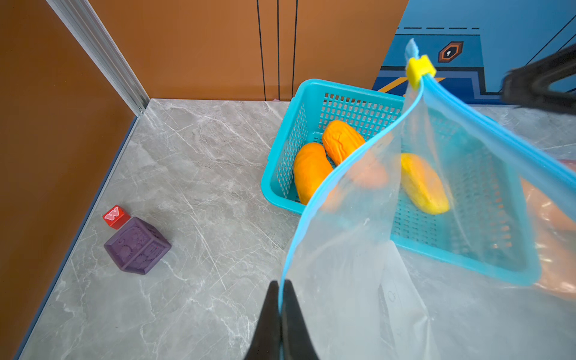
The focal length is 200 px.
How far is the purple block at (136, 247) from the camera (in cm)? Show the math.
Real span ≈ 7.6 cm
Edges: (118, 229), (154, 265)
Span in pixels = √((154 - 118)² + (265 - 229)²) = 51 px
Distance = focal length · real span / span in pixels = 200 · 7.6 / 51 = 29.8 cm
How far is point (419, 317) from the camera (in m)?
0.297
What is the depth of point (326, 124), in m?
0.448
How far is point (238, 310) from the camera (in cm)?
30.3
